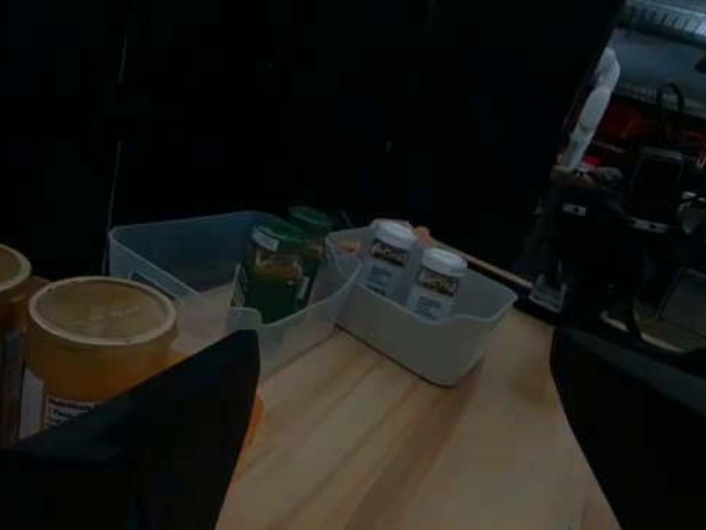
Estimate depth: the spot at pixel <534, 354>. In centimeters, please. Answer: about 59.0 cm
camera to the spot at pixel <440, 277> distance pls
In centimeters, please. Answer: about 44.9 cm
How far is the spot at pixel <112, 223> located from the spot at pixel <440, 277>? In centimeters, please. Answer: about 132.5 cm
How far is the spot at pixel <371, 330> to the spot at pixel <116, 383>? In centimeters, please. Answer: about 30.2 cm
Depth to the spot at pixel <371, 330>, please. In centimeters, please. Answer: about 47.4 cm
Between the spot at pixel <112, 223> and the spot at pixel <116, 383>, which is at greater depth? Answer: the spot at pixel <112, 223>
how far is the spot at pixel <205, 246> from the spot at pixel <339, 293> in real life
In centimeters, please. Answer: about 13.7 cm
